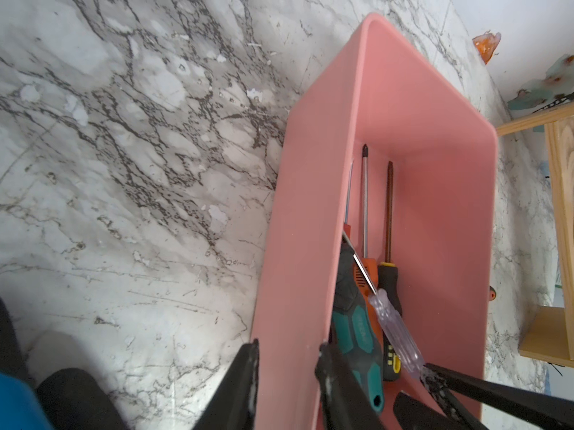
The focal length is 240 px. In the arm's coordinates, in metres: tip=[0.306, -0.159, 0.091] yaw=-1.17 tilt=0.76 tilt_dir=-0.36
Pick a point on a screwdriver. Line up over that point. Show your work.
Screwdriver: at (388, 273)
Going straight down, the gripper lands at: (223, 305)
Error right in the picture ≈ 0.140 m
Error up in the picture ≈ 0.011 m
Picture right, in the arm's axes = (cos(yaw), sin(yaw)) = (cos(-1.17), sin(-1.17)) = (0.390, -0.921)
Picture up, in the arm's axes = (-sin(yaw), cos(yaw)) = (0.921, 0.390)
Move = error right * picture right + error up * picture up = 0.140 * (0.390, -0.921) + 0.011 * (0.921, 0.390) = (0.065, -0.125) m
Target = tip + move = (0.306, -0.159) + (0.065, -0.125) = (0.371, -0.284) m
Length of the move = sqrt(0.065^2 + (-0.125)^2) = 0.141 m
Lined up already (within 0.02 m)? 0.141 >= 0.02, so no
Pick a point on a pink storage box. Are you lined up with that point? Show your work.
Pink storage box: at (381, 66)
Going straight down, the gripper lands at: (223, 305)
Error right in the picture ≈ 0.071 m
Error up in the picture ≈ 0.138 m
Picture right, in the arm's axes = (cos(yaw), sin(yaw)) = (cos(-1.17), sin(-1.17)) = (0.390, -0.921)
Picture up, in the arm's axes = (-sin(yaw), cos(yaw)) = (0.921, 0.390)
Move = error right * picture right + error up * picture up = 0.071 * (0.390, -0.921) + 0.138 * (0.921, 0.390) = (0.155, -0.012) m
Target = tip + move = (0.306, -0.159) + (0.155, -0.012) = (0.461, -0.171) m
Length of the move = sqrt(0.155^2 + (-0.012)^2) = 0.155 m
Lined up (within 0.02 m)? 0.155 >= 0.02, so no
